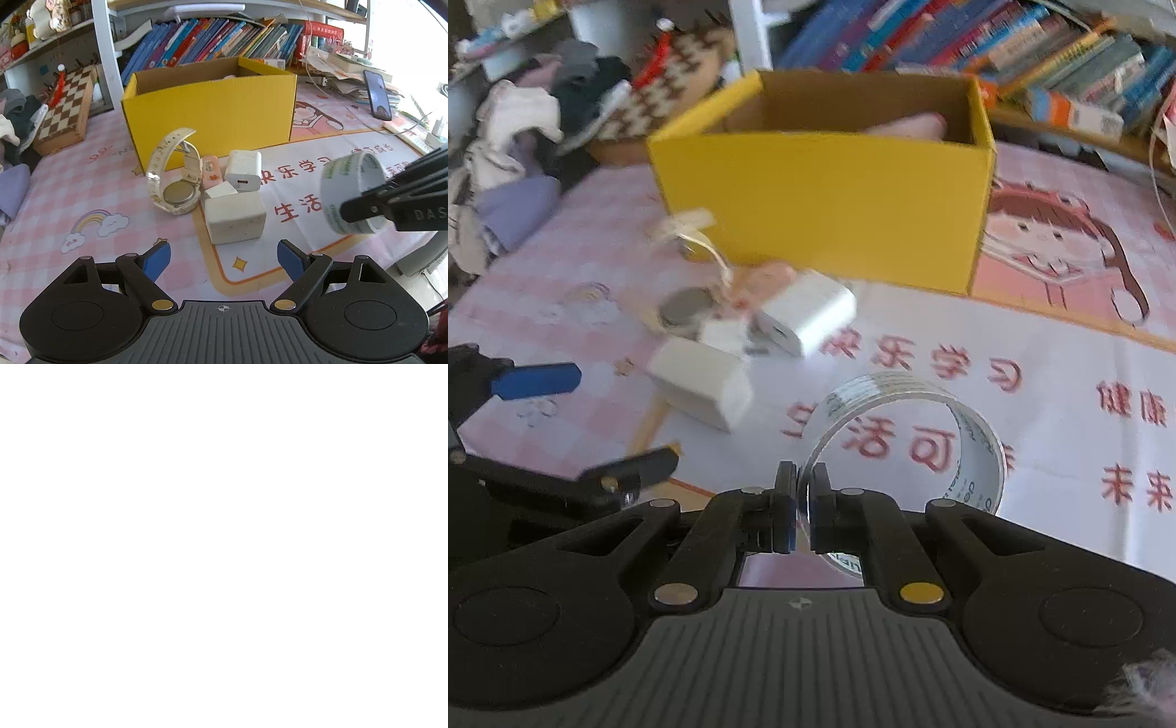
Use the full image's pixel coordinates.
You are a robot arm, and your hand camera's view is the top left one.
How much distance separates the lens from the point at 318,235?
0.21 m

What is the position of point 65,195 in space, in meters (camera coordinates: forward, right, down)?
(0.270, -0.261, 0.004)

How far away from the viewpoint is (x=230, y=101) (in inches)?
9.92

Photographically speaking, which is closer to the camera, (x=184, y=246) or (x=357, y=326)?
(x=357, y=326)

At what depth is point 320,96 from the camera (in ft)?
1.72

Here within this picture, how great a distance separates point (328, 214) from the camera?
17.3 cm

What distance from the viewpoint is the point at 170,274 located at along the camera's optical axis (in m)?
0.18

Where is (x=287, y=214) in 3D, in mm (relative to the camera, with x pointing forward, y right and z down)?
(231, 71, 24)

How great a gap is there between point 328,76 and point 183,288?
688 millimetres

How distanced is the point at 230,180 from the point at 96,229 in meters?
0.18

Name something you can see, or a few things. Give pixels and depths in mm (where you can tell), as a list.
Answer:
- white block [235, 217]: 179 mm
- shelf [273, 4]
- yellow cardboard box [213, 112]: 255 mm
- white charger [244, 171]: 246 mm
- phone [378, 95]: 438 mm
- cream wristwatch [174, 174]: 289 mm

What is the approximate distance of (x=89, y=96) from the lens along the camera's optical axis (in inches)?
17.15

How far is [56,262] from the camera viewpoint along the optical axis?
0.19 m

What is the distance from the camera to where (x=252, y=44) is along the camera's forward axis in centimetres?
57.2

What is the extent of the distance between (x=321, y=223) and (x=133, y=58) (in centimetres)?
66.7

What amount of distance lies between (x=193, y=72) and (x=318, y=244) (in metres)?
0.40

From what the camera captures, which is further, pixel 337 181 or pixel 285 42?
pixel 285 42

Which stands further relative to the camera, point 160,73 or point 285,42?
point 285,42
